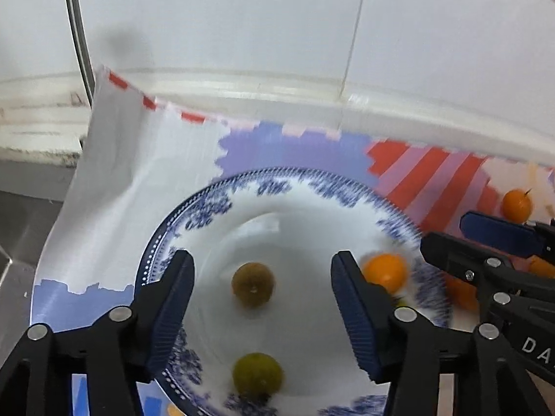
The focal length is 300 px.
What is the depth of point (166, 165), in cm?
27.7
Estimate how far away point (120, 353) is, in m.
0.060
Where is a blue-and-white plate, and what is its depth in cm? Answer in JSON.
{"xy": [289, 220], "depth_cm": 23.4}
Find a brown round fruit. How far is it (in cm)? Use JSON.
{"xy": [254, 279], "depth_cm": 17.4}
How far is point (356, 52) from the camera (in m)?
0.267
